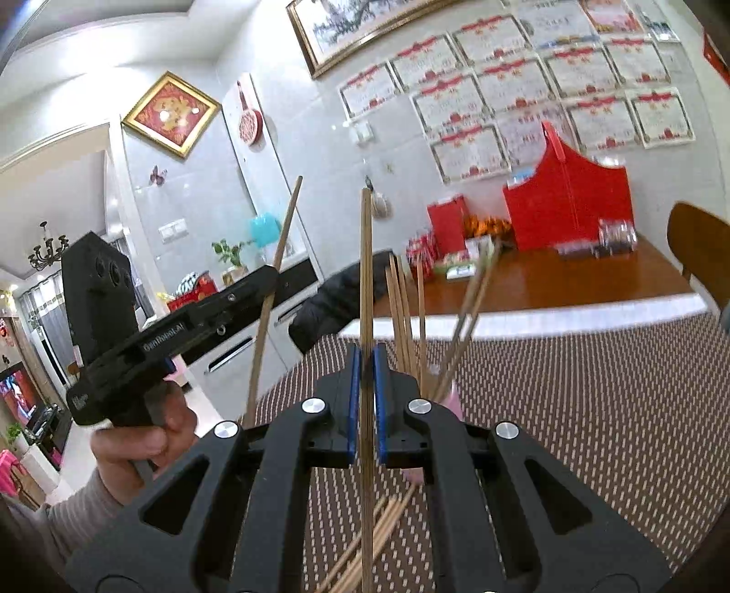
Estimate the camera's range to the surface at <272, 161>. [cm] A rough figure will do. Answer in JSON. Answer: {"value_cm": 144}
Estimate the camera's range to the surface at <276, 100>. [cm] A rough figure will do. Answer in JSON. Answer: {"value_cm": 127}
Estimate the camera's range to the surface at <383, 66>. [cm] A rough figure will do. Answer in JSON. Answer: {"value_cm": 91}
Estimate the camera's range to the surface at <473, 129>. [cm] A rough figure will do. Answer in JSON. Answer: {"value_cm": 86}
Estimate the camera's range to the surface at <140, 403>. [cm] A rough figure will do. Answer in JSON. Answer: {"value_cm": 12}
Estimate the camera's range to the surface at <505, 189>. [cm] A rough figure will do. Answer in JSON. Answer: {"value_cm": 74}
